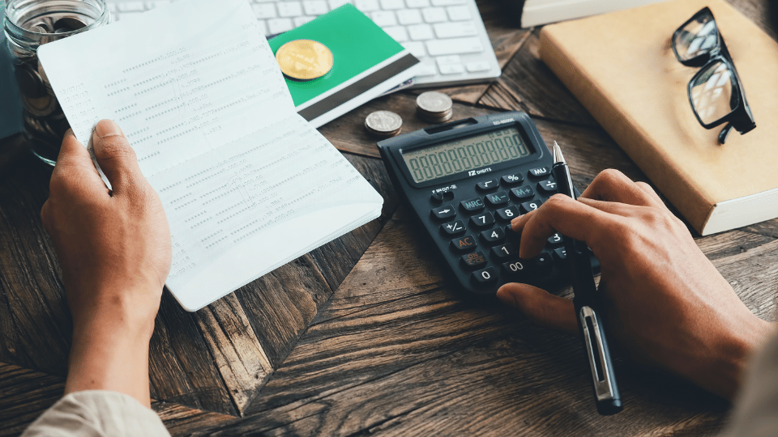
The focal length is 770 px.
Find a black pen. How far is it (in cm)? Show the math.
Pixel: (587, 307)
Endpoints: (553, 142), (609, 413)
Span in pixels = sqrt((609 - 553)**2 + (413 - 142)**2) = 277 px
Actual span ~ 13.3 cm
Distance from the camera = focal length * actual span / span in pixels = 770 * 13.3 / 277 = 37.0 cm
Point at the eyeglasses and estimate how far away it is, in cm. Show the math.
Pixel: (711, 77)
Endpoints: (690, 19), (741, 133)
Span in pixels = sqrt((741 - 690)**2 + (133 - 19)**2) = 125 px
Actual span ~ 8.3 cm
Distance from the camera = focal length * actual span / span in pixels = 770 * 8.3 / 125 = 51.1 cm
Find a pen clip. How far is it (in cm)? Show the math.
Pixel: (596, 354)
Endpoints: (586, 307), (606, 400)
Span in pixels = sqrt((606 - 586)**2 + (400 - 307)**2) = 95 px
Actual span ~ 4.4 cm
Distance from the camera = focal length * actual span / span in pixels = 770 * 4.4 / 95 = 35.7 cm
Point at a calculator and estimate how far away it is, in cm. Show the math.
Pixel: (478, 196)
Endpoints: (433, 126), (536, 285)
Span in pixels = sqrt((536 - 433)**2 + (285 - 126)**2) = 189 px
Actual span ~ 10.9 cm
Distance from the camera = focal length * actual span / span in pixels = 770 * 10.9 / 189 = 44.4 cm
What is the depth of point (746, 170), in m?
0.468
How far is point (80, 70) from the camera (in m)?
0.401
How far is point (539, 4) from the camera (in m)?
0.585
